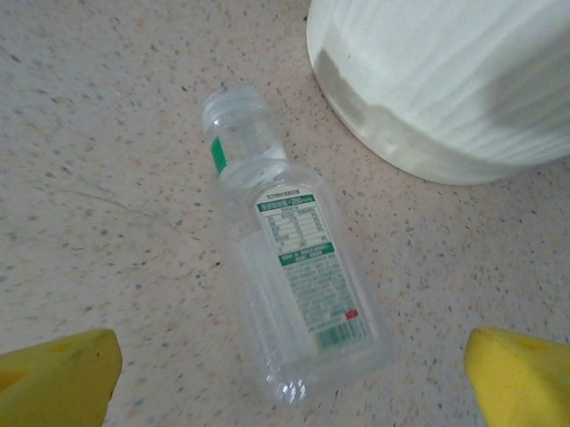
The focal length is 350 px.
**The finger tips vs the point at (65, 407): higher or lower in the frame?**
In the frame, the finger tips appear higher than the point at (65, 407).

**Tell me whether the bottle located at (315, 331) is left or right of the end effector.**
Hmm, right.

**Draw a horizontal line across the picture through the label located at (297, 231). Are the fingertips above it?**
No.

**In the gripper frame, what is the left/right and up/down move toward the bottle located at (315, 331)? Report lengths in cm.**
It's 1.0 cm right and 3.3 cm down.

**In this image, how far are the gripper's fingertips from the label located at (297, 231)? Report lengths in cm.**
That's about 7.1 cm.

